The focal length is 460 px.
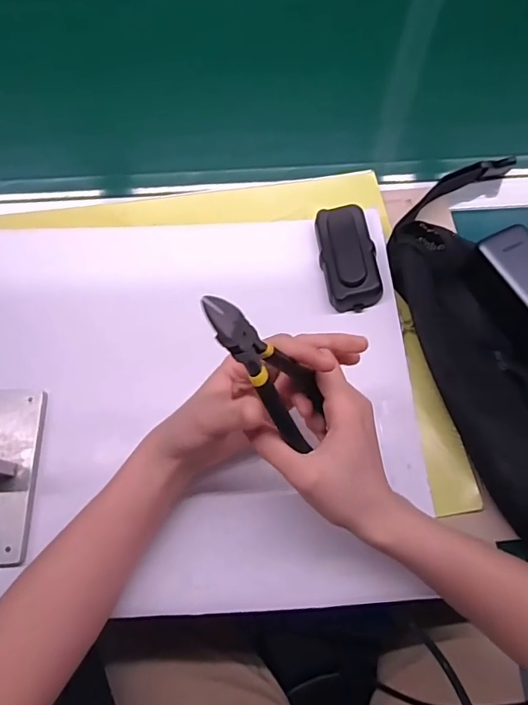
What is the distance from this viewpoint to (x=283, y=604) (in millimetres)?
354

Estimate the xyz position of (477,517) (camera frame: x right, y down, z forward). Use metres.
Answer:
(0.173, 0.134, 0.370)

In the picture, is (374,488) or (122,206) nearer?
(374,488)

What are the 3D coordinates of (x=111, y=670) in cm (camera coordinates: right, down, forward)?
(-17.8, 37.0, 53.2)

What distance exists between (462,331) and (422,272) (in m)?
0.07

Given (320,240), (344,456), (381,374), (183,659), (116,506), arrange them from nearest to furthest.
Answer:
1. (344,456)
2. (116,506)
3. (381,374)
4. (320,240)
5. (183,659)

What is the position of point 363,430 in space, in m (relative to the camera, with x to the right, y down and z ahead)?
(0.065, 0.051, 0.299)

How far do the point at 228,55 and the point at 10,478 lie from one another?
2.598 feet

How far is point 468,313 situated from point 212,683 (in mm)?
503

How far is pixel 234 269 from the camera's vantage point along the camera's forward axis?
1.552 ft

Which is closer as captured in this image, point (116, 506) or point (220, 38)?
point (116, 506)

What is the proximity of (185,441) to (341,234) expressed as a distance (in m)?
0.25

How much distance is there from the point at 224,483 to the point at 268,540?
0.189 feet

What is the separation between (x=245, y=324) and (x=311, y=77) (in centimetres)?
80.2

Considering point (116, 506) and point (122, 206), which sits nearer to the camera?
point (116, 506)

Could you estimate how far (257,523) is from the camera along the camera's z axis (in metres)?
0.37

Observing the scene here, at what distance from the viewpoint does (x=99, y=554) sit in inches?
12.89

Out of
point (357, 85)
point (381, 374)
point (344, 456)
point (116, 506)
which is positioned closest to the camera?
point (344, 456)

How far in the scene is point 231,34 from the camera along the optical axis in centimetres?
79.8

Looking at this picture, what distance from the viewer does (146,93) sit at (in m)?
0.83

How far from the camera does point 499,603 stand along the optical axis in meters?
0.31

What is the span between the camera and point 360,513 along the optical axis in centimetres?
29.3

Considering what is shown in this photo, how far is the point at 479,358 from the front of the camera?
15.69 inches
